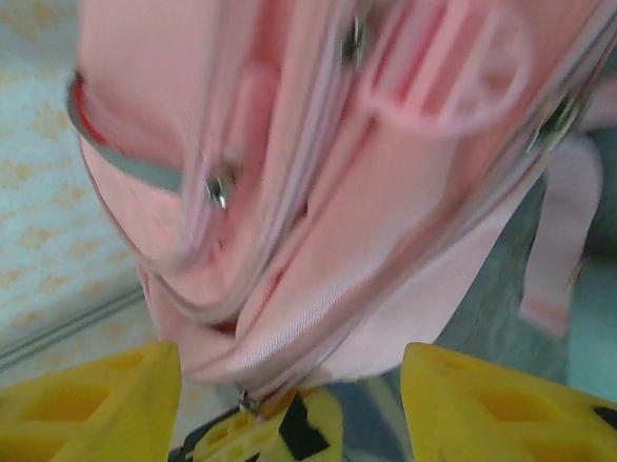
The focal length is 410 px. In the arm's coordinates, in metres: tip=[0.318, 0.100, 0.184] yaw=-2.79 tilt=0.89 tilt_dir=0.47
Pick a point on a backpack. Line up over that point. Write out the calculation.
Backpack: at (357, 194)
Where the gripper would land: (449, 252)
Error right in the picture ≈ -0.023 m
Error up in the picture ≈ 0.018 m
Picture right, in the arm's axes = (cos(yaw), sin(yaw)) = (cos(-2.79), sin(-2.79)) = (-0.939, -0.344)
Picture up, in the arm's axes = (-sin(yaw), cos(yaw)) = (0.344, -0.939)
Move = error right · picture right + error up · picture up = -0.023 · (-0.939, -0.344) + 0.018 · (0.344, -0.939) = (0.028, -0.009) m
New position = tip + move = (0.318, 0.100) + (0.028, -0.009) = (0.346, 0.091) m
Distance to move = √(0.028² + (-0.009)²) = 0.029 m
Lined up already (within 0.02 m)? 0.029 ≥ 0.02, so no
